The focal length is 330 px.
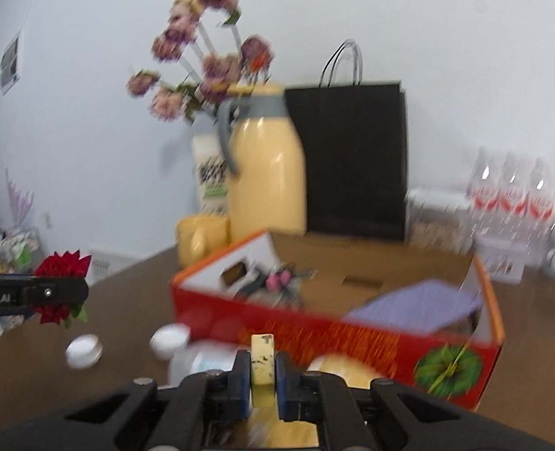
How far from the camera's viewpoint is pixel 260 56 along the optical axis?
51.0 cm

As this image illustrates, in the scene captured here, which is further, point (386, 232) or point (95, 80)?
point (95, 80)

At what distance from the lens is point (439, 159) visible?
621 millimetres

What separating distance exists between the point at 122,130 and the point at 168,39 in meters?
0.578

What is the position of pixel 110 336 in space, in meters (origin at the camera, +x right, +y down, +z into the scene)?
(-0.208, 0.132, 0.354)

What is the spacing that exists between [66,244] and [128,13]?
3.576ft

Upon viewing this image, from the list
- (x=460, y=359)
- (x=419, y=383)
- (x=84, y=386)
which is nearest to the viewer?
(x=460, y=359)

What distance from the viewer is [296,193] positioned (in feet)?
1.833

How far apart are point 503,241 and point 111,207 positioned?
1.214m

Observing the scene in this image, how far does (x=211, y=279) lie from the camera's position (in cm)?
39.4

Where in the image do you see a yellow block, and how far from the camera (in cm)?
(263, 362), 11.5 cm

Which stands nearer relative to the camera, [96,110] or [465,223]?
[465,223]

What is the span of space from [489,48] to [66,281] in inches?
30.37

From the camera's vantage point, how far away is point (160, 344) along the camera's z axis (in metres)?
0.315

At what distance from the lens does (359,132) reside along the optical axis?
58.1 cm

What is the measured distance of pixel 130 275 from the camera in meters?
0.553

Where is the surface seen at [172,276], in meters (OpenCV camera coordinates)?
(-0.180, 0.084, 0.539)

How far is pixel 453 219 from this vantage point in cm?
50.8
